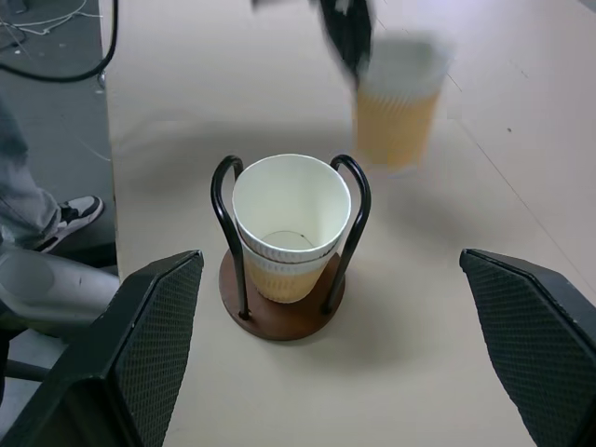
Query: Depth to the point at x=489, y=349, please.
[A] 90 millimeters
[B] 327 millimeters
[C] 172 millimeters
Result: A
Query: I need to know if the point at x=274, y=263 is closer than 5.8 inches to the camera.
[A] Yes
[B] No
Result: B
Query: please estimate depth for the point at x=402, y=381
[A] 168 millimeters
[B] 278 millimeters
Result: B
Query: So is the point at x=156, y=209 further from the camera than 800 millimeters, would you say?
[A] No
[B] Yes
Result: A
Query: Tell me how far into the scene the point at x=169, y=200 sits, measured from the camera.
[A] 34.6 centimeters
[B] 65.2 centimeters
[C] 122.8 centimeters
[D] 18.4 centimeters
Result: A
